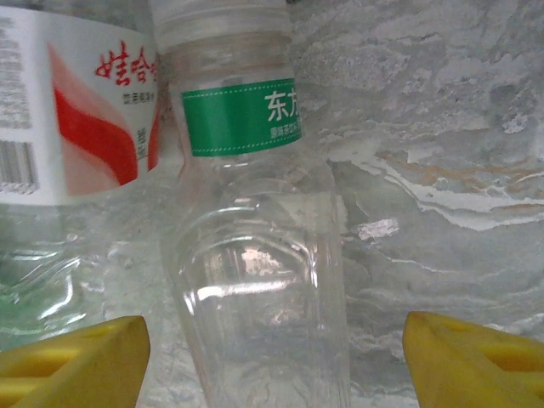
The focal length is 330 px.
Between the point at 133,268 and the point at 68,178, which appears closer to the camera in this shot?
the point at 68,178

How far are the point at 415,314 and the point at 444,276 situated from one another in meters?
0.085

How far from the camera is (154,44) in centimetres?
11.6

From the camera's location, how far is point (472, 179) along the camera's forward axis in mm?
142

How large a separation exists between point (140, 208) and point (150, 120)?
0.054m

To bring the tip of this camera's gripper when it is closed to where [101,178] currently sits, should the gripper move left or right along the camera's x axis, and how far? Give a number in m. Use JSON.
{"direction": "left", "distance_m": 0.053}

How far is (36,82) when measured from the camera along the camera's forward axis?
0.265 feet

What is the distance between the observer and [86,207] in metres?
0.158

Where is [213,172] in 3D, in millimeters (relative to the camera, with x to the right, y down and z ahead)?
(-26, -14, 147)

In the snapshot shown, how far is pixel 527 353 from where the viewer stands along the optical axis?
0.069 meters

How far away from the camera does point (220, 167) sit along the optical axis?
0.145 metres

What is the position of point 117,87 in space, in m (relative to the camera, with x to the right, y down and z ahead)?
(-0.046, -0.034, 0.097)

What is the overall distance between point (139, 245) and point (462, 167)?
0.501 feet

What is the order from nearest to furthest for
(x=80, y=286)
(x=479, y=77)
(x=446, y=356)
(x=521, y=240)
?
(x=446, y=356), (x=479, y=77), (x=521, y=240), (x=80, y=286)

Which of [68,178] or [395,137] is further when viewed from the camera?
[395,137]

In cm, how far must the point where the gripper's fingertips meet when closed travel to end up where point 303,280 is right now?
7.2

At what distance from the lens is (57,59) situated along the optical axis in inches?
3.22

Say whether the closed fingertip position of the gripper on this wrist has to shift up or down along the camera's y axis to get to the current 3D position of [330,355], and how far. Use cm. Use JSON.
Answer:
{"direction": "down", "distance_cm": 4.7}

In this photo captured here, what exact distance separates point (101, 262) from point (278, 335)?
0.099 meters

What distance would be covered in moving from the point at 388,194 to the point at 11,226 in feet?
0.601

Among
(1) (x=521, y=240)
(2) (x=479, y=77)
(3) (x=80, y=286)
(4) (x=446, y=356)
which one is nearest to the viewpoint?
(4) (x=446, y=356)

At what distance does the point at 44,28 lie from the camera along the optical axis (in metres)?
0.079

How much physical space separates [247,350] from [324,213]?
0.291 ft

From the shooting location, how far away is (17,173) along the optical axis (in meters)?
0.087

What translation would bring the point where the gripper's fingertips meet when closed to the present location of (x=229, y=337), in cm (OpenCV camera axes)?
(-2.4, 3.6, 8.5)

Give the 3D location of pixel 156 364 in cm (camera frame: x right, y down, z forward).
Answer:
(-6.8, 9.3, 19.1)

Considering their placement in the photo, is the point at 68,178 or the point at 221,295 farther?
the point at 221,295
